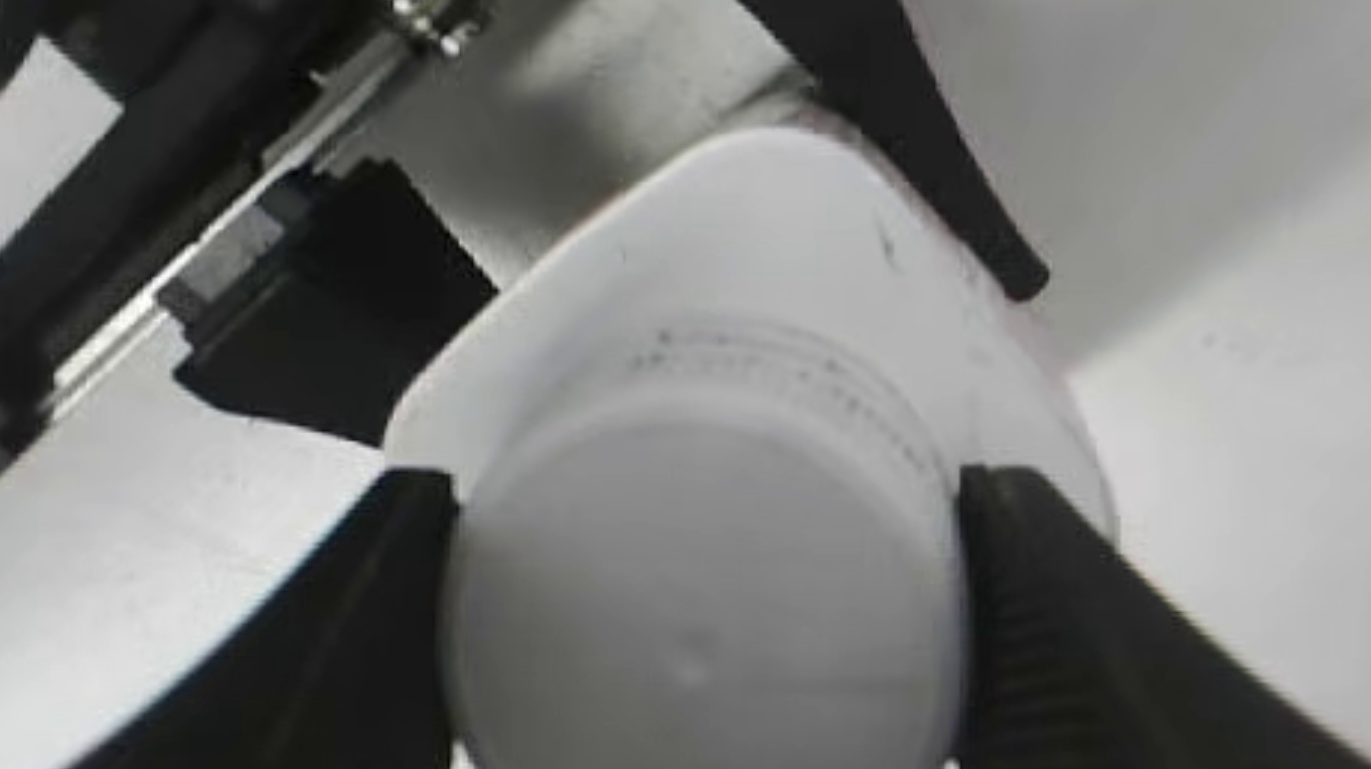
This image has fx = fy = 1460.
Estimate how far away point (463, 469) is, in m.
0.12
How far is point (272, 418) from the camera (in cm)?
15.8
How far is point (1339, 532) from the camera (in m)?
0.22
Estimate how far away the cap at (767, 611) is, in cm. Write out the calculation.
Physical span ≈ 3.4 cm
Edge pixels: (445, 611), (964, 611)
Span in the image = 964 − 445 = 519 px
Depth = focal length × physical span ÷ span in the image = 1460 × 3.4 ÷ 519 = 9.6 cm
